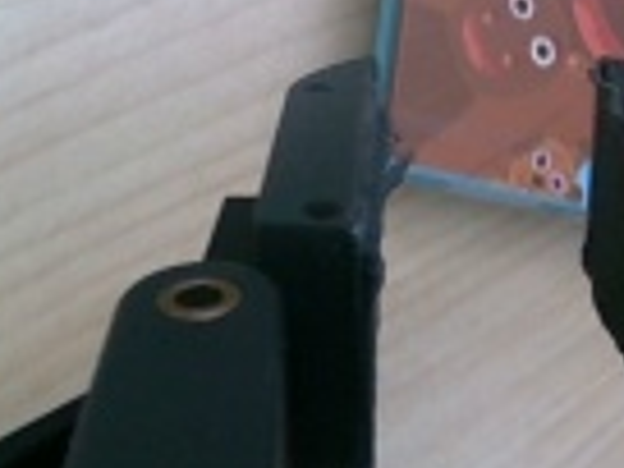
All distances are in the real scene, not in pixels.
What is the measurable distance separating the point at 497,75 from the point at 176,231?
65 mm

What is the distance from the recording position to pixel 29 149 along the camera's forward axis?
17.1 centimetres

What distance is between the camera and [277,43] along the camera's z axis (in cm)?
18.9

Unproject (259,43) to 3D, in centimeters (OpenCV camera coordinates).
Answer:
(-1.0, -3.6, 18.8)

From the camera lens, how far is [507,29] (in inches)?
7.27

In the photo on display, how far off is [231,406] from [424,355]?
5.40 inches

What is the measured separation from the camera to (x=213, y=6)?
185 millimetres

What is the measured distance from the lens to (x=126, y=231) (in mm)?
177

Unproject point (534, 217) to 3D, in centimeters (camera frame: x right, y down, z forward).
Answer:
(4.8, -0.4, 21.0)

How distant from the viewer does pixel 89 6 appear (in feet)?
0.577

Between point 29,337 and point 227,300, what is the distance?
104mm

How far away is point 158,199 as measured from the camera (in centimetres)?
17.9

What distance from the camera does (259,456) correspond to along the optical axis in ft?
0.197

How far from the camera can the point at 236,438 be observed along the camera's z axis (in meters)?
0.061

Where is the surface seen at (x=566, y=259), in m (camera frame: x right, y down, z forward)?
(0.055, 0.005, 0.212)

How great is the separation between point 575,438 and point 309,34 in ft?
0.330
